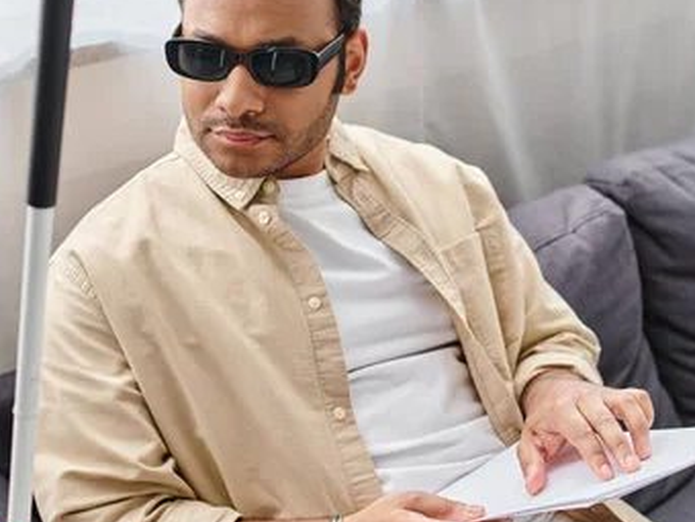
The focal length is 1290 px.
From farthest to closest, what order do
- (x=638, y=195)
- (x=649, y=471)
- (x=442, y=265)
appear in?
(x=638, y=195) → (x=442, y=265) → (x=649, y=471)

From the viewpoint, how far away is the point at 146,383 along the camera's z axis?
1.41 meters

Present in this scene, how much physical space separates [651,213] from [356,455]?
768 millimetres

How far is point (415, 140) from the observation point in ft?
7.06

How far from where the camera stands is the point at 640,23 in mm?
2414

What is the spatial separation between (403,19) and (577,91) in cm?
47

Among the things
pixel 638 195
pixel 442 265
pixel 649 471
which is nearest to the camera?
pixel 649 471

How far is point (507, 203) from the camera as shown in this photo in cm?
232

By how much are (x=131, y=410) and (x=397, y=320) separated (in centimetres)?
36

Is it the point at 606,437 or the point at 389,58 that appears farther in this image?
the point at 389,58

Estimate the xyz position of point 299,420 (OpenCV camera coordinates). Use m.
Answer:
(-0.05, 0.18, 1.46)

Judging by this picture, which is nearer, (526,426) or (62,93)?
(62,93)

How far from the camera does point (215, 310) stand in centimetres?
144

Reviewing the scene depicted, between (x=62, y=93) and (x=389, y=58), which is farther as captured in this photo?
(x=389, y=58)

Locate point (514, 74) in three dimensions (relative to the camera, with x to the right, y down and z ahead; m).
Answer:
(0.29, -0.33, 2.24)

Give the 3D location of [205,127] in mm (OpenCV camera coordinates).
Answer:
(-156, -146, 1431)

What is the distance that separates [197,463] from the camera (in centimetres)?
145

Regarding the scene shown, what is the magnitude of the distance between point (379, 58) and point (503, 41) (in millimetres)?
275

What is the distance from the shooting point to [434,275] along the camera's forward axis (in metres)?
1.60

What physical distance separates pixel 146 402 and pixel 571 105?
1232 millimetres

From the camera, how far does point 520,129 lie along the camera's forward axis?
229 cm

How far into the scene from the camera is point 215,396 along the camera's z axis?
143 centimetres

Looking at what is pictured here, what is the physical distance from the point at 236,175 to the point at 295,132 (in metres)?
0.08
